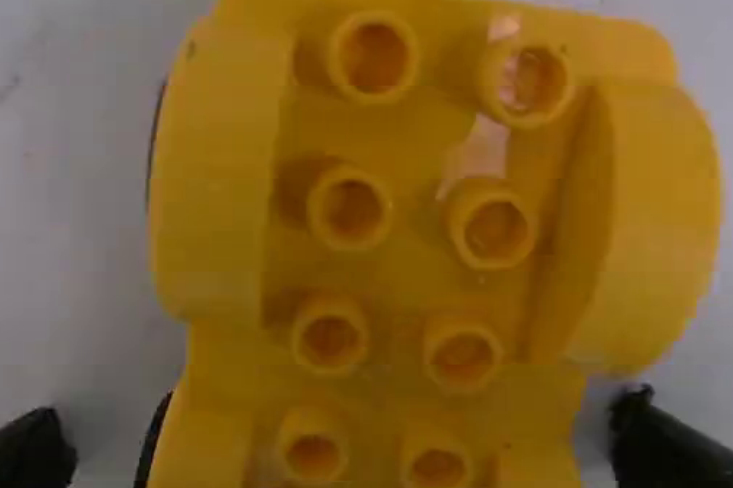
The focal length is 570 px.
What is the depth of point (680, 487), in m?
0.08
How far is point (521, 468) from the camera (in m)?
0.07
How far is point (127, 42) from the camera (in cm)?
8.0
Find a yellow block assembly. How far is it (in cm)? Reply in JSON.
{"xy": [433, 209], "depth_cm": 6.3}
